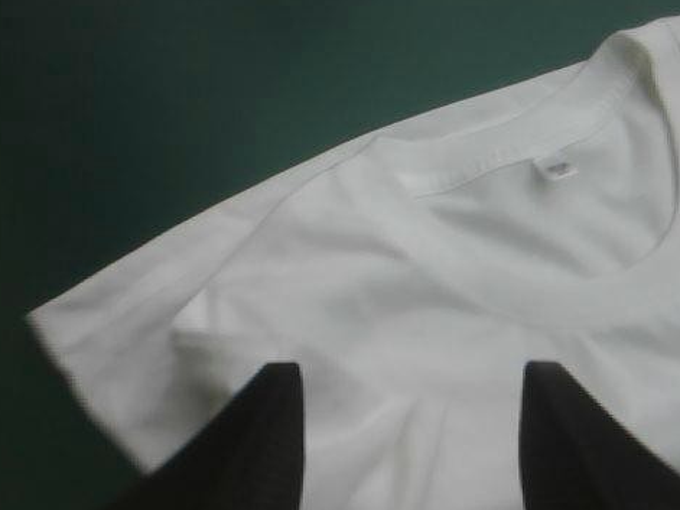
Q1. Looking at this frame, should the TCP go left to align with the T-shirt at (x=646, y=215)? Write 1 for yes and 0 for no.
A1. 0

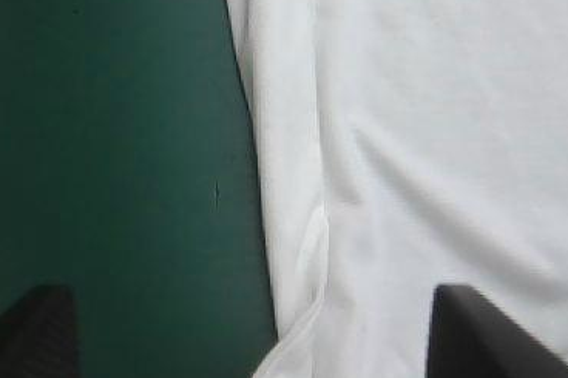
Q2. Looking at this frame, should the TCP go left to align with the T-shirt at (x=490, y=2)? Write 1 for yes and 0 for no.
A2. 0

